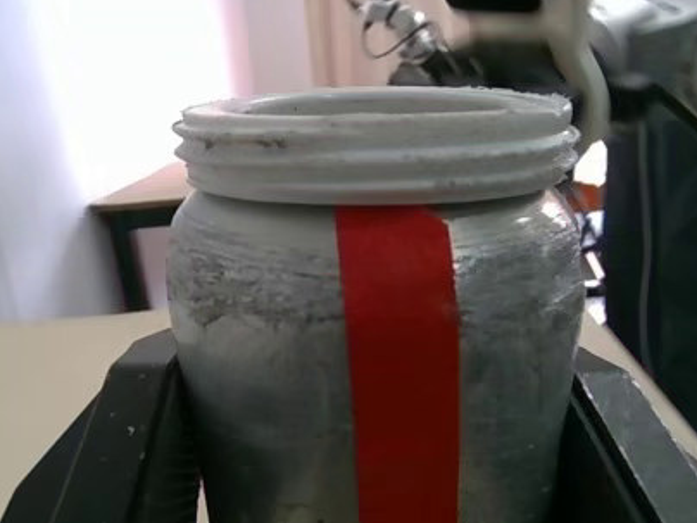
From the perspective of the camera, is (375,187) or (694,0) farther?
(694,0)

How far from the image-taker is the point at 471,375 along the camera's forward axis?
6.2 cm

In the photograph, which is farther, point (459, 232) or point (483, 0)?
point (483, 0)

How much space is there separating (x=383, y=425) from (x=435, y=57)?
25.6 cm

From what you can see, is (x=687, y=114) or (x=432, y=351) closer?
(x=432, y=351)

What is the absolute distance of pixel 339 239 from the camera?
0.062 m

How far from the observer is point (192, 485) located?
0.253 feet

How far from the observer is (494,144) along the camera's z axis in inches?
2.48

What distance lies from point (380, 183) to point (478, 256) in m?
0.011

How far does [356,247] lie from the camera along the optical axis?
0.201 feet

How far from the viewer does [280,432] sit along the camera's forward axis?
6.5 centimetres

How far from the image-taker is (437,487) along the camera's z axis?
0.065 m

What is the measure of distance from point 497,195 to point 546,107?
11 mm

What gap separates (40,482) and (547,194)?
5.8cm

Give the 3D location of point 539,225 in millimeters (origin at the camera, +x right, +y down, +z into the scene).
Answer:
(18, -3, 67)

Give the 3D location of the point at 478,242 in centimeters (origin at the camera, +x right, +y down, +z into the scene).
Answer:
(1.2, -0.2, 6.3)

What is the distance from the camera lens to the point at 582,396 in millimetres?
74

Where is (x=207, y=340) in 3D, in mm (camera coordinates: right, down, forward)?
(-14, 8, 67)

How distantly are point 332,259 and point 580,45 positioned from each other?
208mm

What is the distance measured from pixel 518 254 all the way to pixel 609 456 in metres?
0.022

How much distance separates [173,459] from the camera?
7.1cm
